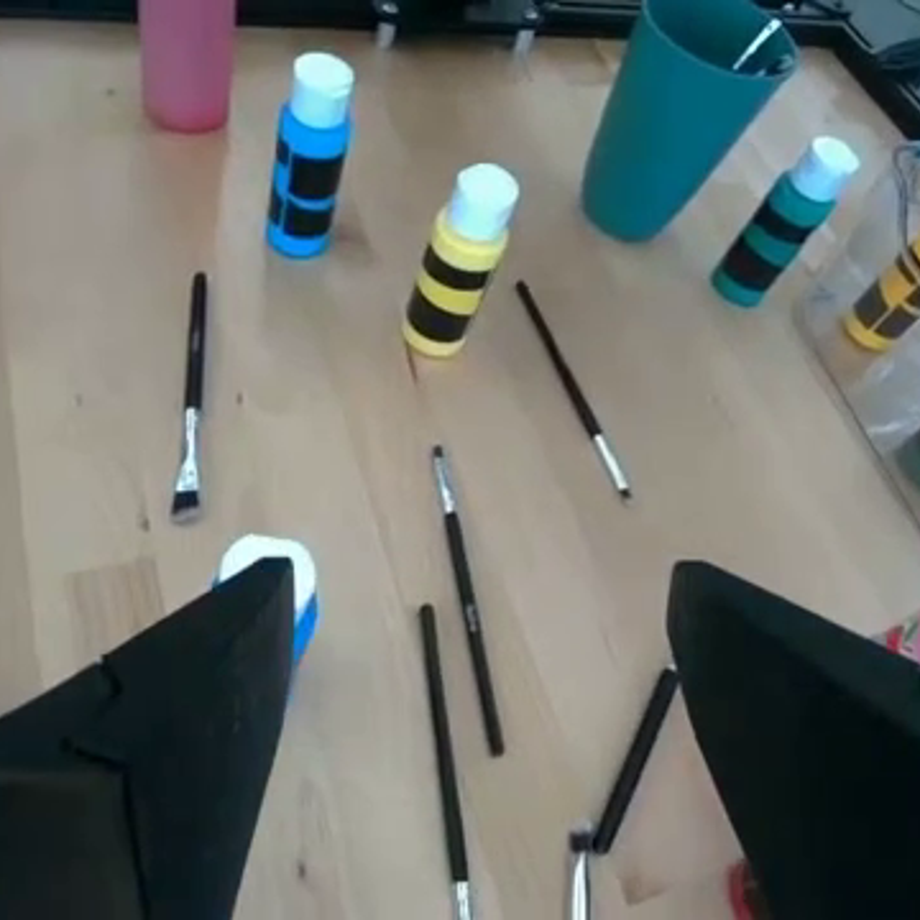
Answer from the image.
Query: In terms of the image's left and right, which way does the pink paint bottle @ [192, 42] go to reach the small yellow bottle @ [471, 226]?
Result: right
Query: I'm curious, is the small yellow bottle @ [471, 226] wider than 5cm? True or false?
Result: false
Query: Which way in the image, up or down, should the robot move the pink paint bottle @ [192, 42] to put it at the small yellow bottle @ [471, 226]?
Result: down
